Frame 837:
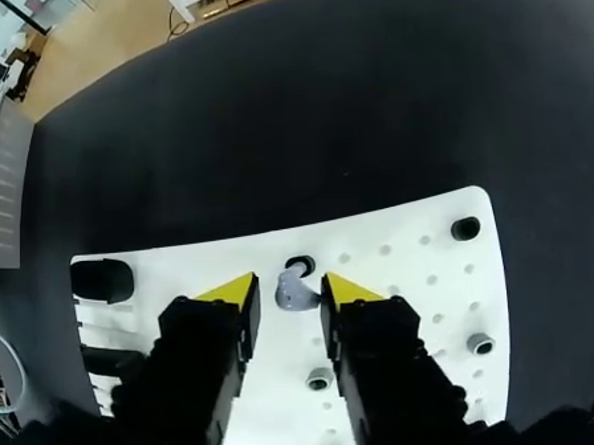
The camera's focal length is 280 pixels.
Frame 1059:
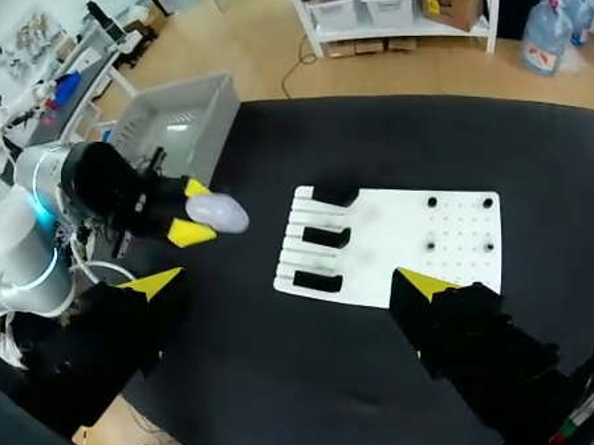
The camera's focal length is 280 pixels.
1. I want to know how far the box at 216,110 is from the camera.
approximately 46.9 cm
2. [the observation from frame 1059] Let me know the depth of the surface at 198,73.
approximately 203.0 cm
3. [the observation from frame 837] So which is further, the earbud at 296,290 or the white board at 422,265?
the white board
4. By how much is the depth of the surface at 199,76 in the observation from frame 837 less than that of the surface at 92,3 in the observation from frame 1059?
176.9 cm
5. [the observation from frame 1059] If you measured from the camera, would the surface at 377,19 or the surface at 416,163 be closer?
the surface at 416,163
